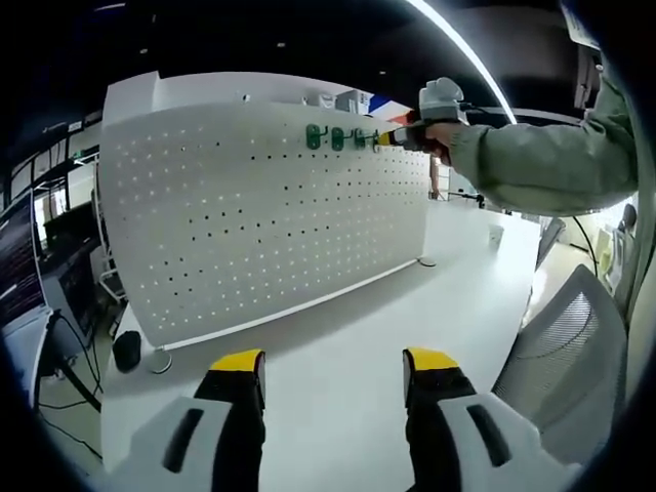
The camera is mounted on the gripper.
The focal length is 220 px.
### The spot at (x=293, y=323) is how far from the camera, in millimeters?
373 millimeters

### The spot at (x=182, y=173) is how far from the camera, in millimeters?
232 millimeters

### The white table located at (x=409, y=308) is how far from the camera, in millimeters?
406 millimeters

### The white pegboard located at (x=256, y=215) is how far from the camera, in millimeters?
315 millimeters

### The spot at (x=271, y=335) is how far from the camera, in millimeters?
341 millimeters

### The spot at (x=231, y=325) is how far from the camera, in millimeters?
337 millimeters

